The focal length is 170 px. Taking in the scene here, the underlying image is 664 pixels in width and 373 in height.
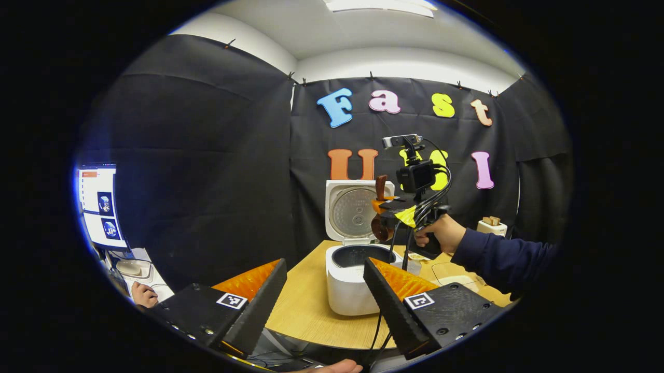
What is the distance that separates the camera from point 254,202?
2.813ft

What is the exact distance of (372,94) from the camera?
101.9cm

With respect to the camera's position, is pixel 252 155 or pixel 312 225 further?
pixel 312 225

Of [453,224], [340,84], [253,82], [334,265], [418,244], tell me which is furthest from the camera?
[340,84]

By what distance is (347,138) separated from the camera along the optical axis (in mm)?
1084

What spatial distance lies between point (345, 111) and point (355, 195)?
85.6cm

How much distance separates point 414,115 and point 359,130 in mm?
432

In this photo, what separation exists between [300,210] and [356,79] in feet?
4.056

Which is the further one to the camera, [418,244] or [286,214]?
[286,214]

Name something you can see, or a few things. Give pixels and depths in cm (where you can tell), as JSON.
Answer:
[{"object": "small white toaster", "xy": [489, 228]}, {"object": "lit monitor", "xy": [101, 206]}, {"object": "wooden table", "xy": [305, 311], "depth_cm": 33.8}, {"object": "wooden spoon", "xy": [382, 228]}, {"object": "white rice cooker", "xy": [349, 290], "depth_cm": 28.7}]

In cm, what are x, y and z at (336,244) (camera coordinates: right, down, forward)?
(2.6, 36.7, 91.5)

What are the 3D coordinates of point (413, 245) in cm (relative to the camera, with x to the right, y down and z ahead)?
(16.7, 13.1, 29.3)

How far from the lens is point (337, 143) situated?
1095 millimetres

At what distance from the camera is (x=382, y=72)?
1006 mm

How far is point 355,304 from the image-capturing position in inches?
11.62

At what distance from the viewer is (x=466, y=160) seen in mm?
862

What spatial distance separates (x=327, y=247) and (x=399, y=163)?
0.744 m

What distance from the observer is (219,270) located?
619 mm
